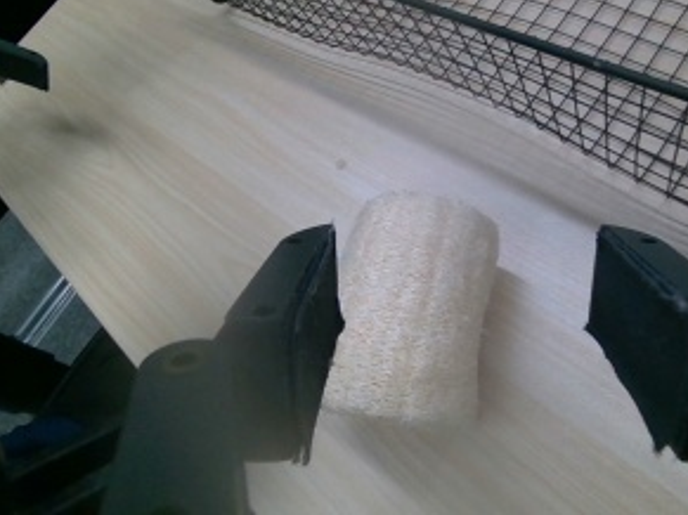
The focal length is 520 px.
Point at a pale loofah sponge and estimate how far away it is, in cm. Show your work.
Position in the image: (419, 261)
Edges: (397, 418), (427, 196)
Apparent size = √((427 − 397)² + (418 − 196)²) = 224 px
Real size ≈ 7.6 cm
Depth = focal length × real size / apparent size = 520 × 7.6 / 224 = 17.6 cm
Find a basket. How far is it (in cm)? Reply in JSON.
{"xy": [686, 57], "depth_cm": 23.1}
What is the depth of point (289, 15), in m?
0.34
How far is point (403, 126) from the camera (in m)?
0.27
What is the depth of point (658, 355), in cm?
8.0
